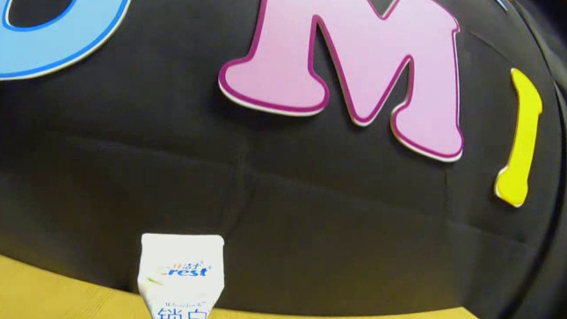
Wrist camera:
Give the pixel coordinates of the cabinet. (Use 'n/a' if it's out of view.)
n/a

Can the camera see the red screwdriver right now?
No.

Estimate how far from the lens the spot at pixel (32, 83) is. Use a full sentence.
The spot at pixel (32, 83) appears at a camera distance of 217 millimeters.

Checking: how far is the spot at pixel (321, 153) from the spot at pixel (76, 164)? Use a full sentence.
In the real scene, the spot at pixel (321, 153) and the spot at pixel (76, 164) are separated by 277 millimeters, point to point.

